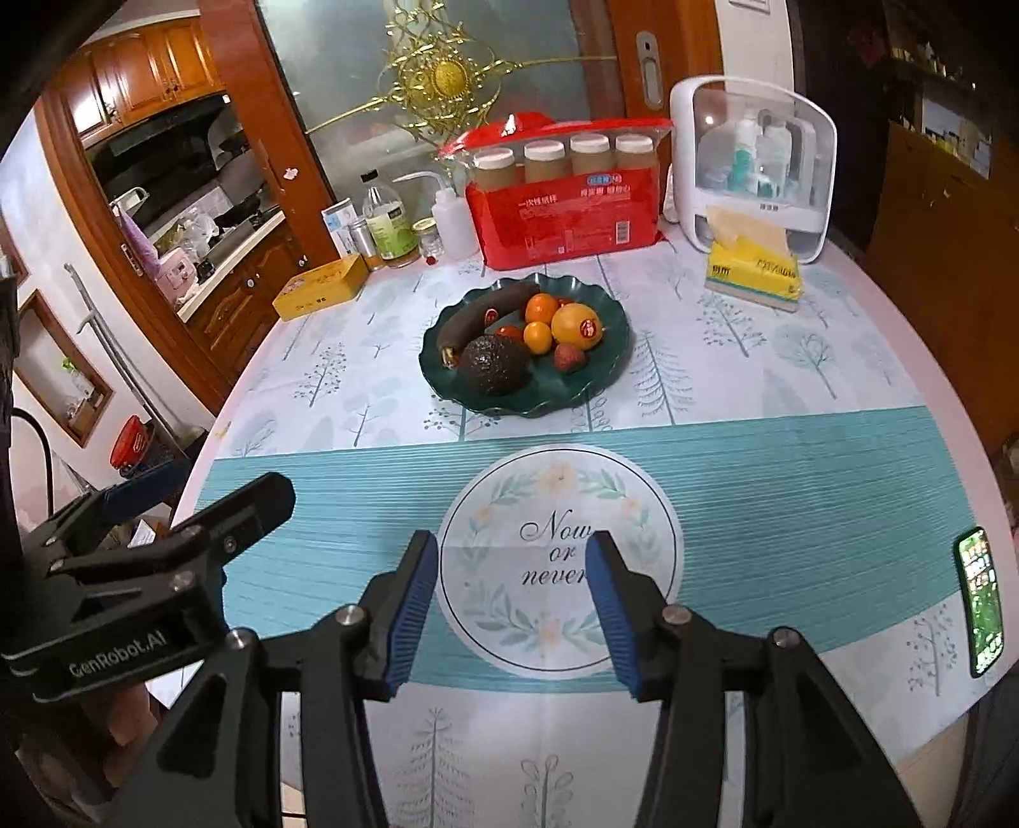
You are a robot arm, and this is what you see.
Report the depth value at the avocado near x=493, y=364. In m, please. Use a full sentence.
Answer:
From where the picture was taken, the avocado near x=493, y=364 is about 0.369 m away.
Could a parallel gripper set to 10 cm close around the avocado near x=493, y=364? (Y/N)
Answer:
Y
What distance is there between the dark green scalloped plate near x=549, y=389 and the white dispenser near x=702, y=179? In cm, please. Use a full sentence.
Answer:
Measured point to point, the dark green scalloped plate near x=549, y=389 and the white dispenser near x=702, y=179 are 39.9 cm apart.
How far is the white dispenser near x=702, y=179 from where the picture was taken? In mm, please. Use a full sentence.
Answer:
Along the camera's viewing axis, the white dispenser near x=702, y=179 is 420 mm out.
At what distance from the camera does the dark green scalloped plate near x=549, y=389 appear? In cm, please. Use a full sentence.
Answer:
In camera coordinates, the dark green scalloped plate near x=549, y=389 has a depth of 39.8 cm.
